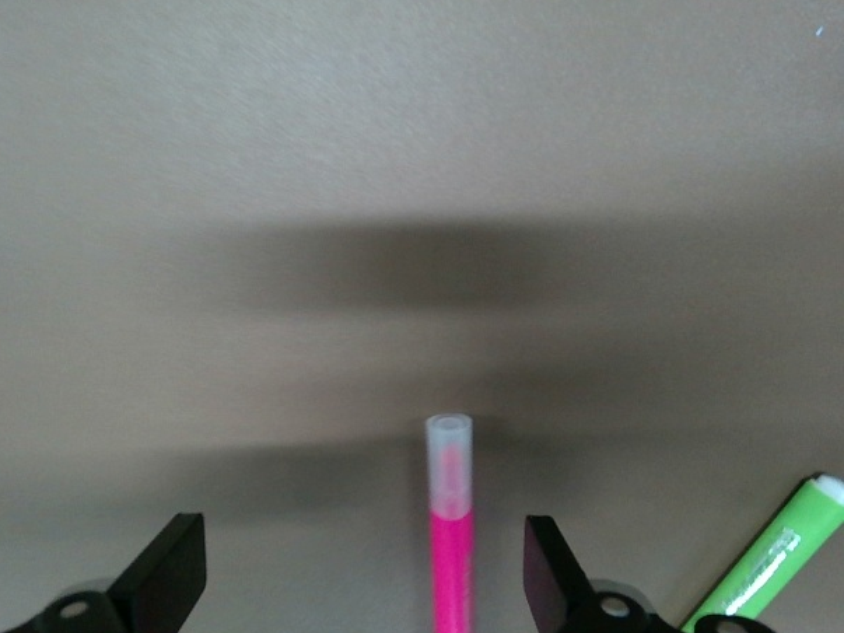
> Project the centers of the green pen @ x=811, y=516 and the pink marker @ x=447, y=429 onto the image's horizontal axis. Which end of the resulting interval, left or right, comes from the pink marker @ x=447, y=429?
Left
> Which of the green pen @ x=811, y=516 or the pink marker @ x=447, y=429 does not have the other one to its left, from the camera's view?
The pink marker
